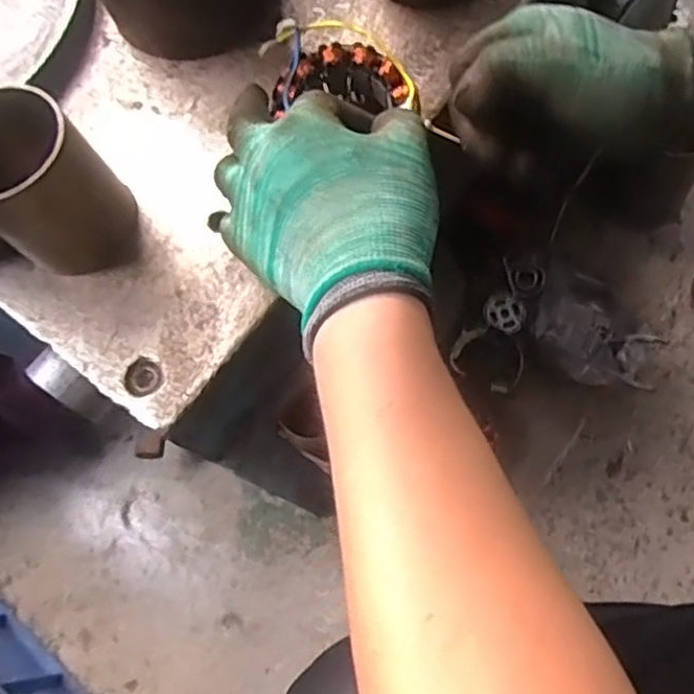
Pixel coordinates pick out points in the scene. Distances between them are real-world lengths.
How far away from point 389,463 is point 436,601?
5.2cm

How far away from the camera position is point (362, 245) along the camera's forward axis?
0.29m

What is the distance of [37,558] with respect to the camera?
838 millimetres

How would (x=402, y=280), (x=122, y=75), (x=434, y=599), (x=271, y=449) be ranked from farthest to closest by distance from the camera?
(x=271, y=449), (x=122, y=75), (x=402, y=280), (x=434, y=599)

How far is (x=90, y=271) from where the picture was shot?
0.43 metres

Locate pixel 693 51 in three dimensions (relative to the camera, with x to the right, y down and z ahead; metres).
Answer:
(0.174, -0.148, 0.320)

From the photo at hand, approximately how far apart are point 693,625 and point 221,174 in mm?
374

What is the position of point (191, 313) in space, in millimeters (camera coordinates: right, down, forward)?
(-86, -20, 412)

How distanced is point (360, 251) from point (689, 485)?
0.61m

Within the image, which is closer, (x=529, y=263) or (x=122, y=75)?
(x=122, y=75)

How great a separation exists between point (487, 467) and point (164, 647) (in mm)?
630

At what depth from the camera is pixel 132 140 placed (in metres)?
0.46

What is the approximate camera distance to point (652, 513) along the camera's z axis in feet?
2.42

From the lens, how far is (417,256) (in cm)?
30.0

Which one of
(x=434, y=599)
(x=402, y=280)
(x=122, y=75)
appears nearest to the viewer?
(x=434, y=599)

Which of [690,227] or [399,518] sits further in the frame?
[690,227]

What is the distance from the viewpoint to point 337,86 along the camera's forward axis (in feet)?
1.39

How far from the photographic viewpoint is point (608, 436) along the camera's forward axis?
77.0cm

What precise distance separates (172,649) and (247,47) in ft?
2.04

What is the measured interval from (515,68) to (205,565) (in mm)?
649

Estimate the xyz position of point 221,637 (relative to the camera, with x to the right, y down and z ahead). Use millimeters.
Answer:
(-128, 308, 779)

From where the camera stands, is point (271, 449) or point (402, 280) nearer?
point (402, 280)

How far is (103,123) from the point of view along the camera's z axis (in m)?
0.46
